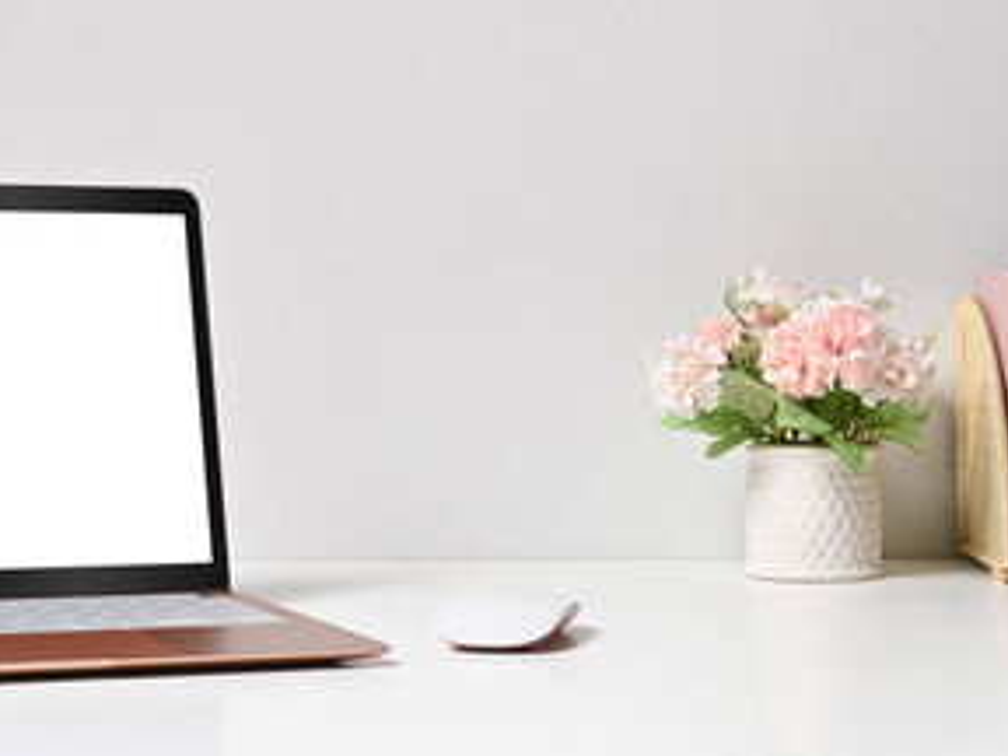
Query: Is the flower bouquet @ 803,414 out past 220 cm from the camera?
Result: No
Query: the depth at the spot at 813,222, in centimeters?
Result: It's 179.8 cm away.
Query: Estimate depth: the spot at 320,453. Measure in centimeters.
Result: It's roughly 178.2 cm from the lens.
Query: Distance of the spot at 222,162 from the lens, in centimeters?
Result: It's 178.6 cm away.
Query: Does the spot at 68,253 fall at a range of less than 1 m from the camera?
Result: No
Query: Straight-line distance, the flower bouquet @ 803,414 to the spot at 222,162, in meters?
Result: It's about 0.349 m.
